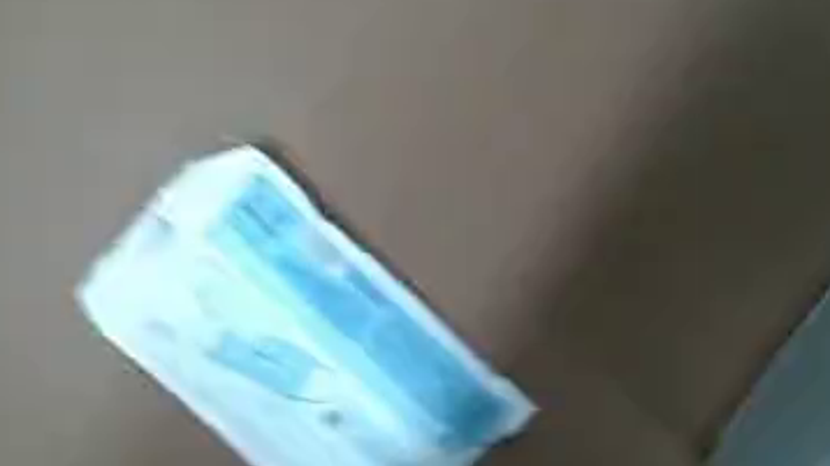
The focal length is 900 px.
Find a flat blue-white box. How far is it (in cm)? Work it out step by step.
Pixel: (300, 353)
Opposite edges: (219, 435), (383, 265)
Span in the image = sqrt((383 - 219)**2 + (435 - 265)**2) = 236 px
Actual span ~ 13.9 cm
Depth = focal length * actual span / span in the image = 900 * 13.9 / 236 = 53.0 cm
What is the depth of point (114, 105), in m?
0.50
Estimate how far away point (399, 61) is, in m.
0.49
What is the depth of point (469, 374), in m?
0.52
